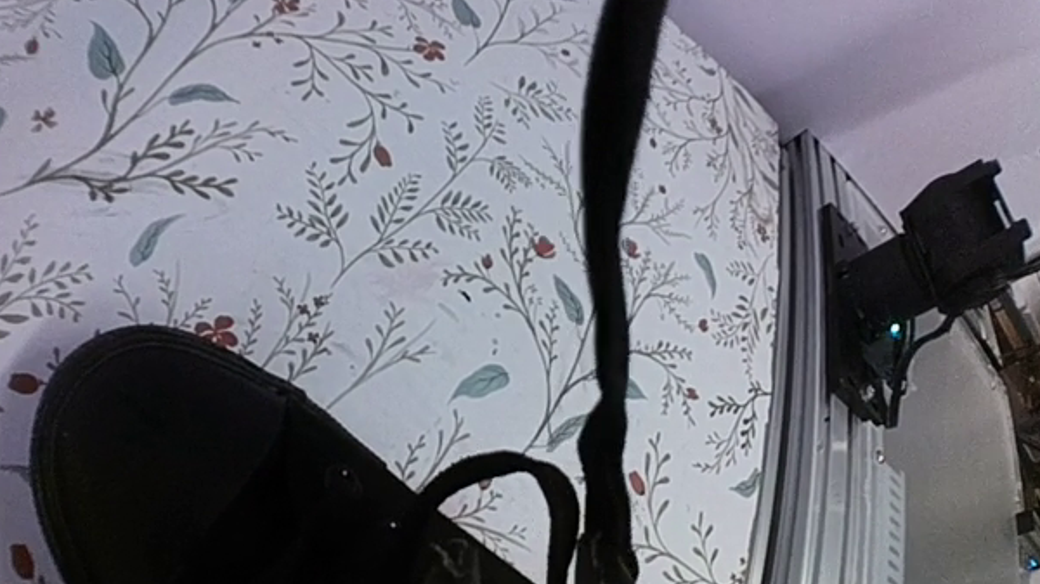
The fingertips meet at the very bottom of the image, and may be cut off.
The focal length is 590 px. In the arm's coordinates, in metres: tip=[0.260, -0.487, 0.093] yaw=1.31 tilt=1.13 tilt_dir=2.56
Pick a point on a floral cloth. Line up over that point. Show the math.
Floral cloth: pixel (279, 85)
Where the gripper would land: (366, 575)
Gap right in the picture ≈ -0.065 m
Gap up in the picture ≈ 0.172 m
Picture right, in the arm's axes = (cos(yaw), sin(yaw)) = (cos(1.31), sin(1.31)) = (0.258, 0.966)
Picture up, in the arm's axes = (-sin(yaw), cos(yaw)) = (-0.966, 0.258)
Move = gap right × picture right + gap up × picture up = -0.065 × (0.258, 0.966) + 0.172 × (-0.966, 0.258) = (-0.183, -0.018) m
Goal = tip + move = (0.260, -0.487) + (-0.183, -0.018) = (0.077, -0.505) m
Length of the move = √((-0.183)² + (-0.018)²) = 0.184 m
Lined up already (within 0.02 m)? 0.184 ≥ 0.02, so no
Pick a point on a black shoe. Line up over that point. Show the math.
Black shoe: pixel (229, 536)
Where the gripper would land: (366, 575)
Gap right in the picture ≈ -0.046 m
Gap up in the picture ≈ 0.002 m
Picture right, in the arm's axes = (cos(yaw), sin(yaw)) = (cos(1.31), sin(1.31)) = (0.258, 0.966)
Picture up, in the arm's axes = (-sin(yaw), cos(yaw)) = (-0.966, 0.258)
Move = gap right × picture right + gap up × picture up = -0.046 × (0.258, 0.966) + 0.002 × (-0.966, 0.258) = (-0.014, -0.044) m
Goal = tip + move = (0.260, -0.487) + (-0.014, -0.044) = (0.246, -0.531) m
Length of the move = √((-0.014)² + (-0.044)²) = 0.046 m
Lined up already (within 0.02 m)? 0.046 ≥ 0.02, so no
